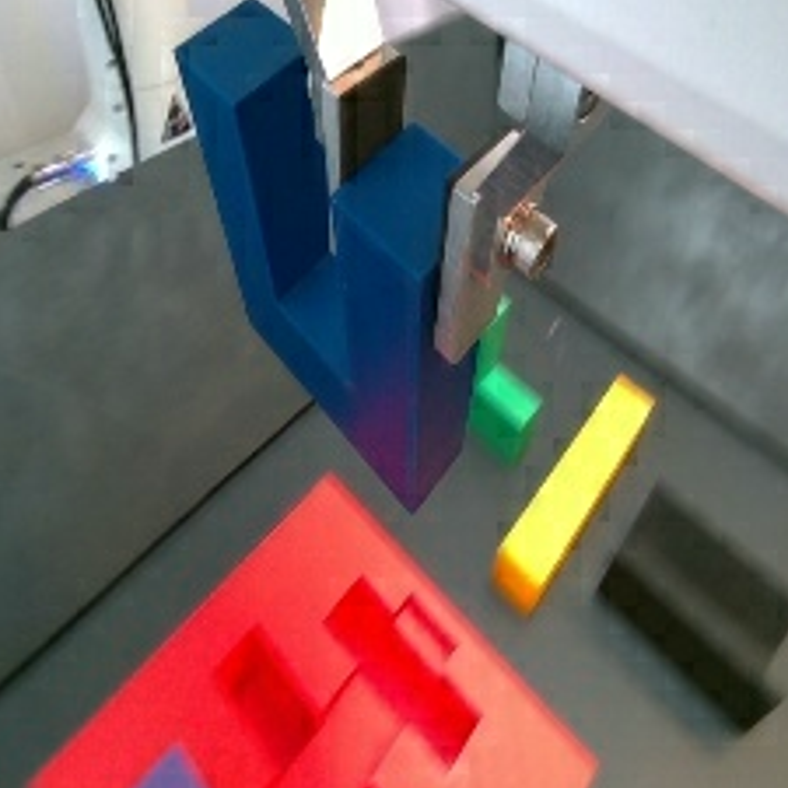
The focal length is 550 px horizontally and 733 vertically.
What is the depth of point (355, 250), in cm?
13.9
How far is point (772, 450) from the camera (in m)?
0.534
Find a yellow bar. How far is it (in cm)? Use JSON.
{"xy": [541, 541], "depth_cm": 42.5}
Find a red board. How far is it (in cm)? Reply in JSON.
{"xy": [327, 681], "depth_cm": 34.1}
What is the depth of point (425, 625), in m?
0.372
